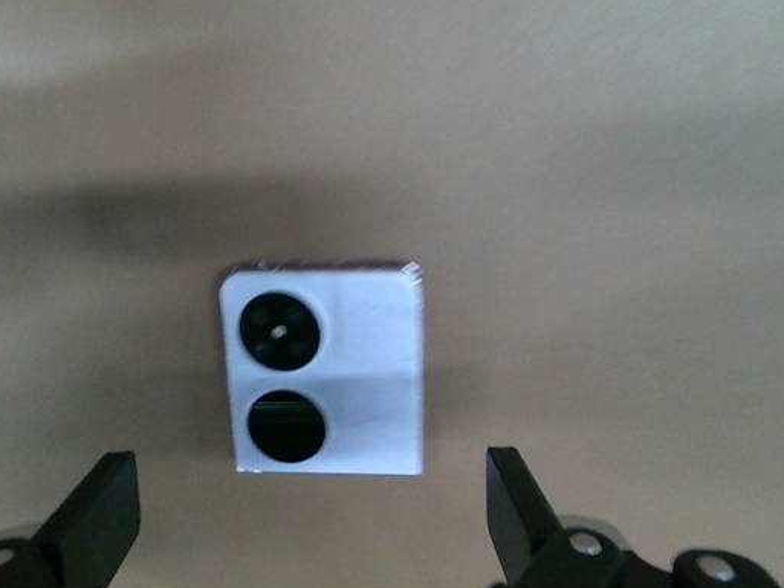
How much must you move, and which ways, to put your fingers on the phone? Give it in inches. Return JSON. Use signs: + is right and down and forward.
=> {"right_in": 0, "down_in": -1, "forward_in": 2}
